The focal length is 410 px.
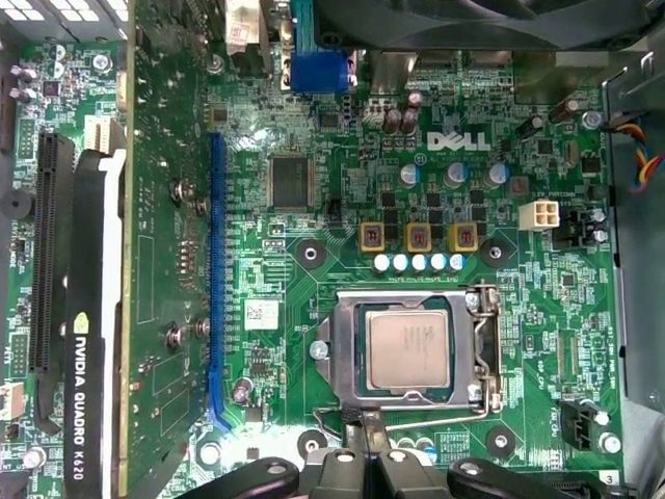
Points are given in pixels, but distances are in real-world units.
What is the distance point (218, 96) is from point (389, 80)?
70mm

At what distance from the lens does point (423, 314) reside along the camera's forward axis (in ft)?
0.526

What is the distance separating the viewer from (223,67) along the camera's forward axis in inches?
6.63

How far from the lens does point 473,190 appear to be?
0.169 metres

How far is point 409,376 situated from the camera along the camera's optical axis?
15.9 centimetres

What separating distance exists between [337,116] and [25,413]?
0.554ft

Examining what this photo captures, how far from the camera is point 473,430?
0.535 feet

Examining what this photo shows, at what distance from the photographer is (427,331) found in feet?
0.525

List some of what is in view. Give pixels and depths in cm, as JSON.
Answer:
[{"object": "silver socket bracket", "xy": [488, 344], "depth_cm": 16.4}, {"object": "cpu", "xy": [409, 350], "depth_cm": 15.9}, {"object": "glossy green motherboard", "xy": [312, 113], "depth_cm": 17.0}, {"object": "black graphics card", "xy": [88, 344], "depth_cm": 9.2}]

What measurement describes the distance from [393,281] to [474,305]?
0.112 feet

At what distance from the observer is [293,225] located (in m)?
0.166

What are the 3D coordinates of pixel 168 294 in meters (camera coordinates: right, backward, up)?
(-0.045, -0.113, -0.011)

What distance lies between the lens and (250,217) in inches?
6.54

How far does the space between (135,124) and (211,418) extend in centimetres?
10.3

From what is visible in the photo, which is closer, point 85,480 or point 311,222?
point 85,480

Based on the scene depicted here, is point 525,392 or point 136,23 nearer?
point 136,23

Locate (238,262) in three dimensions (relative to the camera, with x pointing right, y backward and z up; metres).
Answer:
(-0.038, -0.165, -0.003)
